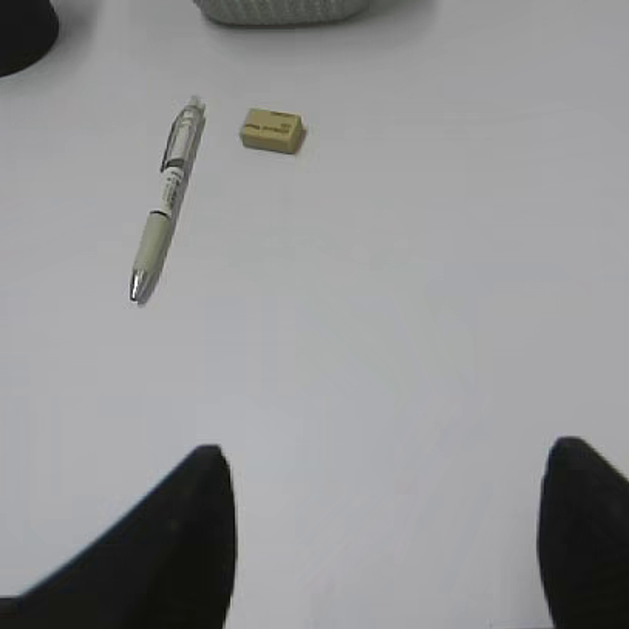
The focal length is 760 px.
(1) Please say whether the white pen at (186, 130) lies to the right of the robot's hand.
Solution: no
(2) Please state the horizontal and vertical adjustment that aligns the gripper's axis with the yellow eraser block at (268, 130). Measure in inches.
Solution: left 2.5 in and up 0.1 in
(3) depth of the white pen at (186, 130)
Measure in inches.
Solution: 17.4 in
